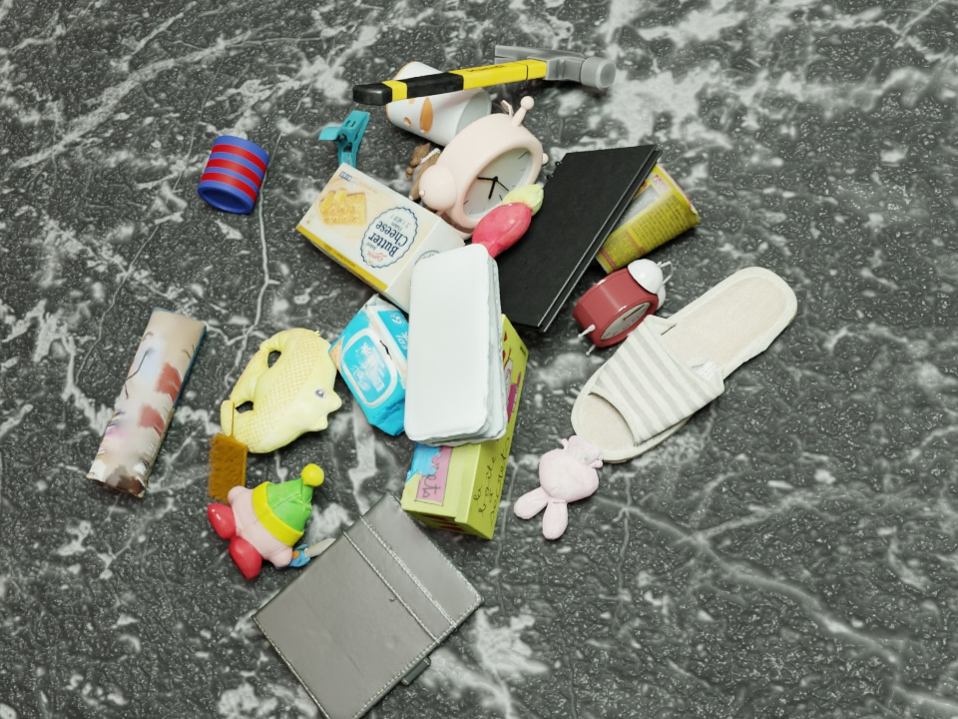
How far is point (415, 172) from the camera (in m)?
1.11
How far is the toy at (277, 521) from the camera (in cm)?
102.3
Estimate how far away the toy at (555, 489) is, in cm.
95.9
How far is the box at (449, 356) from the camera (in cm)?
91.7
